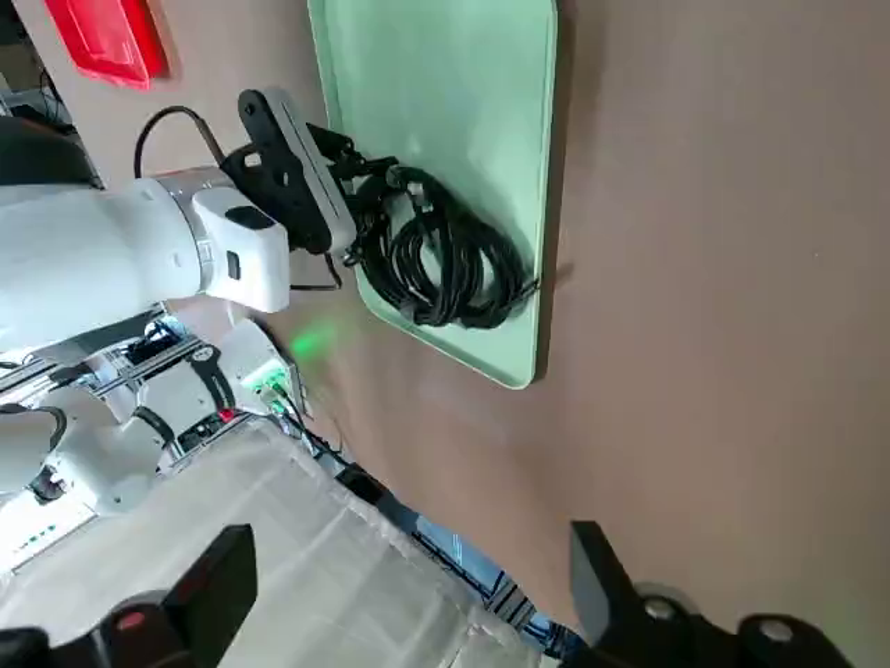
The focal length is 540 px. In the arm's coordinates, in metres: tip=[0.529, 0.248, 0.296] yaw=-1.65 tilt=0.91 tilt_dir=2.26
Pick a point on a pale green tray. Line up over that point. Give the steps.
Pale green tray: at (445, 98)
Going straight down, the gripper lands at: (765, 191)
Offset right in the picture ≈ -0.257 m
Offset up in the picture ≈ 0.007 m
Picture right, in the arm's axes = (cos(yaw), sin(yaw)) = (cos(-1.65), sin(-1.65)) = (-0.079, -0.997)
Picture up, in the arm's axes = (-sin(yaw), cos(yaw)) = (0.997, -0.079)
Move = offset right × picture right + offset up × picture up = -0.257 × (-0.079, -0.997) + 0.007 × (0.997, -0.079) = (0.027, 0.256) m
Goal = tip + move = (0.529, 0.248) + (0.027, 0.256) = (0.556, 0.504) m
Distance to move = √(0.027² + 0.256²) = 0.257 m
Lined up before the move (within 0.02 m)? 0.257 ≥ 0.02, so no
